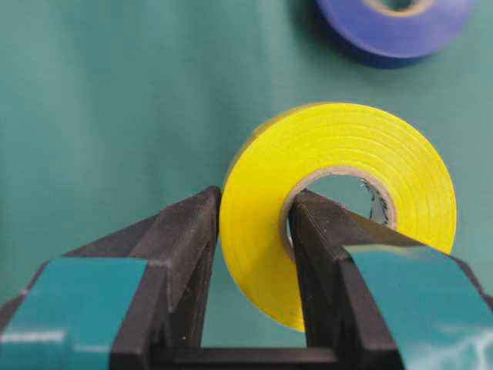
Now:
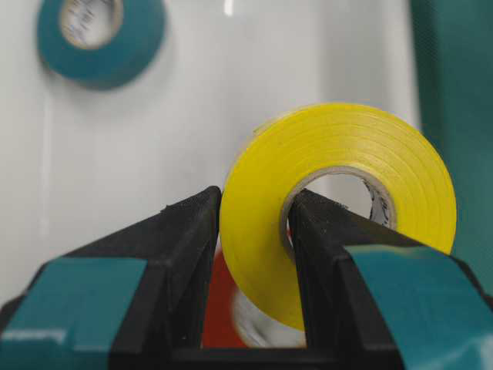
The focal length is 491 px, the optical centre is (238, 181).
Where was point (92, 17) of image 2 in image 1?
out of view
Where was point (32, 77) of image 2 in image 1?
out of view
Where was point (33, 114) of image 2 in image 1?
out of view
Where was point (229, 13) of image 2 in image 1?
out of view
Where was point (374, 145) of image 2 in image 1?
moved
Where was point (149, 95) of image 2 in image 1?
out of view
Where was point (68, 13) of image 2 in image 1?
out of view
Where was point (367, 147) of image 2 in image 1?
moved
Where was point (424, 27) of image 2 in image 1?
out of view
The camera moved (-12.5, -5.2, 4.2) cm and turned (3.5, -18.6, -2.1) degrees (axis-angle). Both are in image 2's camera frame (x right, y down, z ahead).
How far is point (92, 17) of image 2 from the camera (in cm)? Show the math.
Same point in image 1: out of view, so can't triangulate
Depth by eye: about 28.2 cm
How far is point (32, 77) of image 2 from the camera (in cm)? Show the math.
Same point in image 1: out of view, so can't triangulate
Depth by eye: about 27.8 cm
